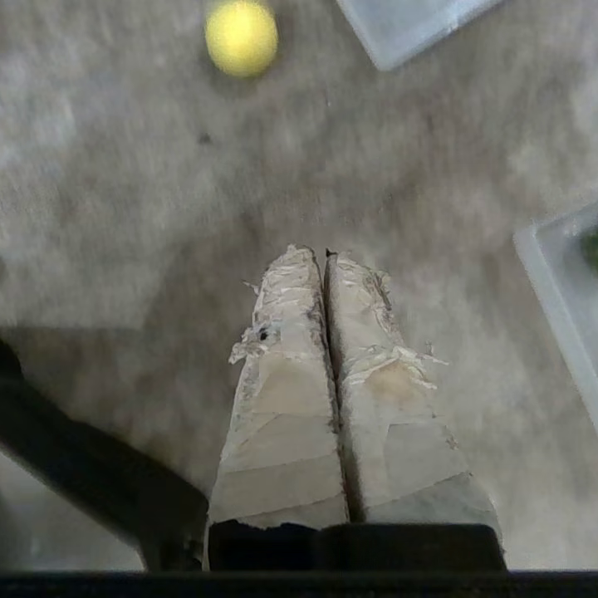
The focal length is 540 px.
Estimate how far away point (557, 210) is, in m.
0.528
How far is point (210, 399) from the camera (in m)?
0.573
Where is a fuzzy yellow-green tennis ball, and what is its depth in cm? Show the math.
Pixel: (244, 30)
Edge pixels: (206, 38), (276, 38)
Size in the image = 276 - 206 = 70 px
Real size ≈ 6.4 cm
Depth = focal length * real size / size in the image = 540 * 6.4 / 70 = 49.4 cm
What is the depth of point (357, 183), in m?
0.534
